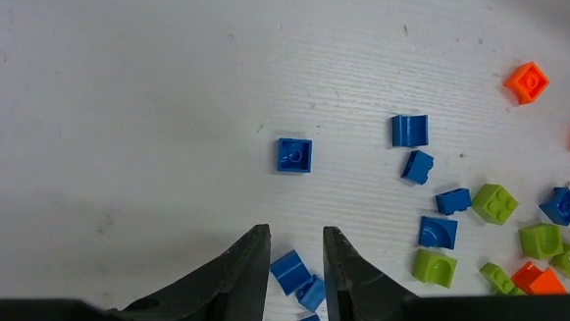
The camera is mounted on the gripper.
> With columns numbered from the left edge, is the column shift that would bring the blue lego at (x=563, y=207) to the centre negative or positive?
negative
> In pixel coordinates, is x of the blue lego at (x=563, y=207) minus x of the blue brick at (x=408, y=127) positive or negative?
positive
> Which direction, right or left, would you tug the green brick at (x=493, y=204) to get it farther from the middle of the image?
right
> Is the gripper's horizontal pixel coordinate smaller or larger than the green brick at (x=493, y=204)'s, when x is measured from the left edge of the camera image?
smaller
